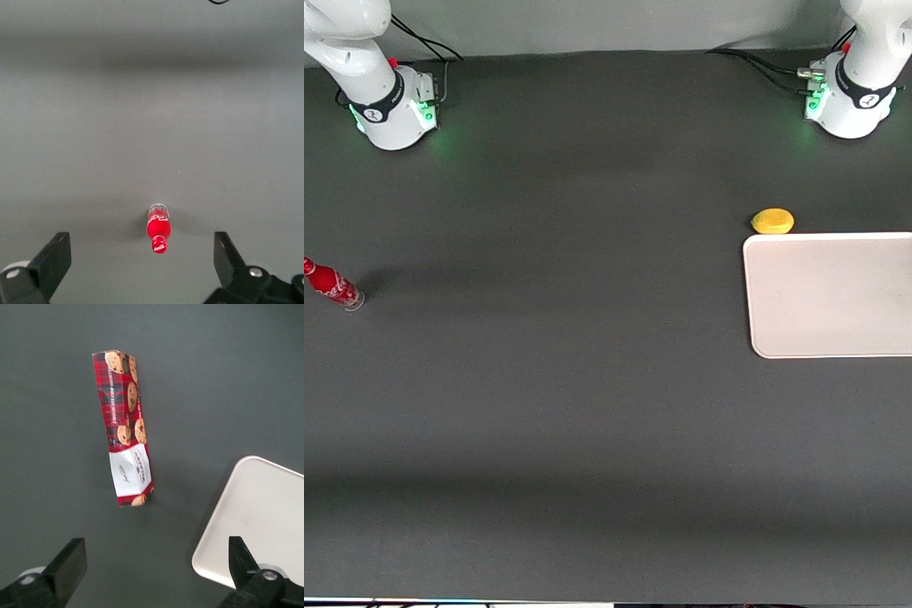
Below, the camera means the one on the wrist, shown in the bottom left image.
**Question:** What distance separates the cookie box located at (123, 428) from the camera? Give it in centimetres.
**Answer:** 37.5 centimetres

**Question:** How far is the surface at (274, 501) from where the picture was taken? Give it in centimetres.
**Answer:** 44.8 centimetres

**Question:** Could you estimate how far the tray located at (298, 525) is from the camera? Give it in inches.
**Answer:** 17.7 inches

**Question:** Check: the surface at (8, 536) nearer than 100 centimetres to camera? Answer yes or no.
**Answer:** Yes

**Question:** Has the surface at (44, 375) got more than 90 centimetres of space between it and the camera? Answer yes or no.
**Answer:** No

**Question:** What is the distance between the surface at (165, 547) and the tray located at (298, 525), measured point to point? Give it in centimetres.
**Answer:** 26.6 centimetres

